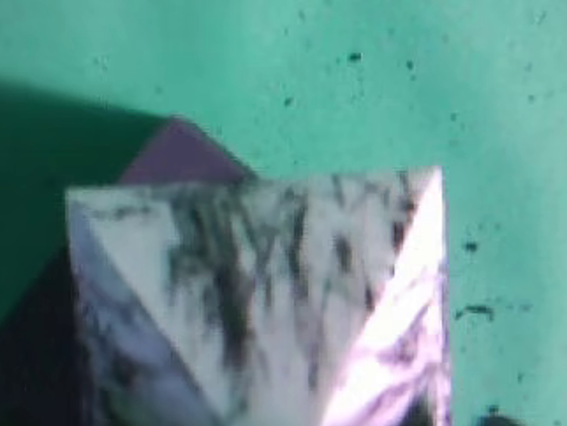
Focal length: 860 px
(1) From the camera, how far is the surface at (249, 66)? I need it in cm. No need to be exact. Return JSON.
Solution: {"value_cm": 21}
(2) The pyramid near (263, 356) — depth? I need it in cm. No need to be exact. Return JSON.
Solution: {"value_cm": 12}
